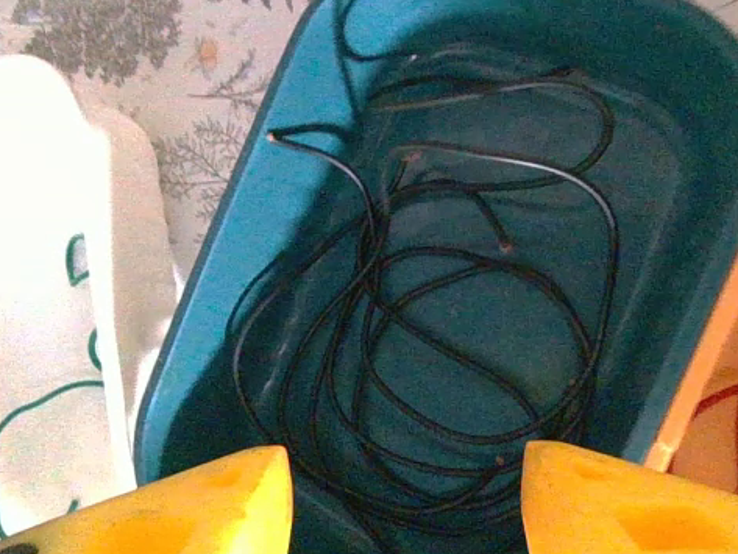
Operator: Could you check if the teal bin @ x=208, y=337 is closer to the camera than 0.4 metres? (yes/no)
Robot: Yes
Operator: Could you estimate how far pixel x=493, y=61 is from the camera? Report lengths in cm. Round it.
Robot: ~25 centimetres
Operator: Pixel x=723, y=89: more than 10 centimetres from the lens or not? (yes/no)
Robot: Yes
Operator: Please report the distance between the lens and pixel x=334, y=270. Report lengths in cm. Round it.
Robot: ~28 centimetres
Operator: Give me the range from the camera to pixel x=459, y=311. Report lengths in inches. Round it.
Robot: ~10 inches
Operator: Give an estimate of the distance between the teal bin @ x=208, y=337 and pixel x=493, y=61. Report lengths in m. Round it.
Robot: ~0.16 metres
